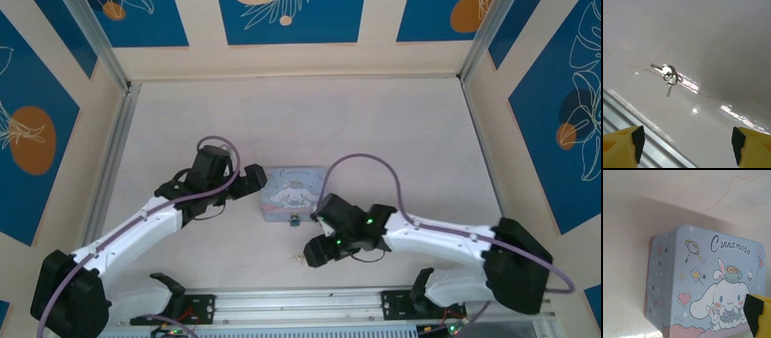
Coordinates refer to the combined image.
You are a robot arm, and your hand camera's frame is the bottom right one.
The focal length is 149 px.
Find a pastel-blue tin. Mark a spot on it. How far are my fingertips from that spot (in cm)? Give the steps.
Where the fingertips would meet: pixel (669, 302), depth ≈ 9.4 cm
Pastel-blue tin: pixel (705, 266), depth ≈ 17.2 cm
Ahead = object depth - fingertip depth = 17.2 - 9.4 = 7.8 cm
Right of the fingertips ≈ 4.2 cm
Down from the fingertips ≈ -1.3 cm
Total distance = √(ahead² + right² + down²) = √(7.8² + 4.2² + (-1.3)²) = 9.0 cm
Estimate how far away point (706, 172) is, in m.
0.294
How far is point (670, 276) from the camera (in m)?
0.156
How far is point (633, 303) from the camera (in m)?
0.202
